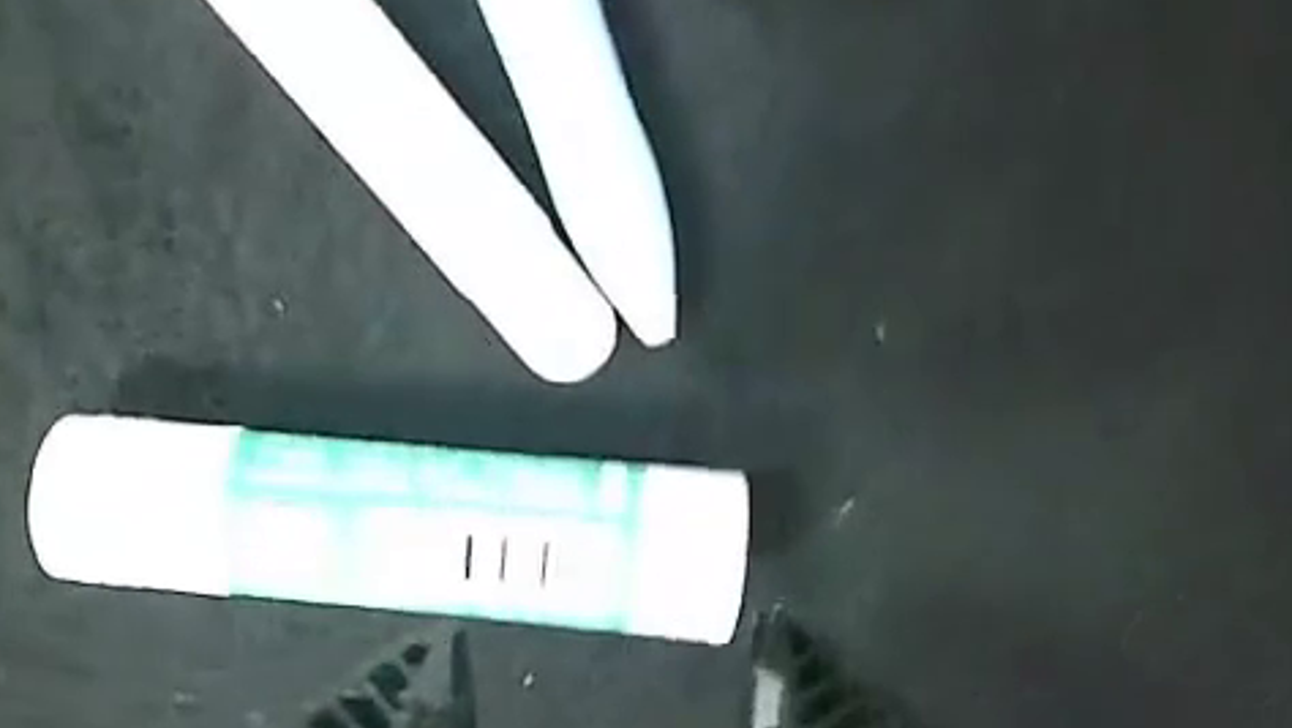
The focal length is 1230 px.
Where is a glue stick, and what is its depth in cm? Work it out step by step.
Position in the image: (391, 527)
Opposite edges: (28, 494), (745, 560)
Size in pixels = sqrt((745 - 28)^2 + (560 - 494)^2) = 720 px
Real size ≈ 8.6 cm
Distance = focal length * real size / size in pixels = 1230 * 8.6 / 720 = 14.7 cm
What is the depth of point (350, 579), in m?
0.147
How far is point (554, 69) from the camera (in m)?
0.123
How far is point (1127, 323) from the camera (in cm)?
13.9
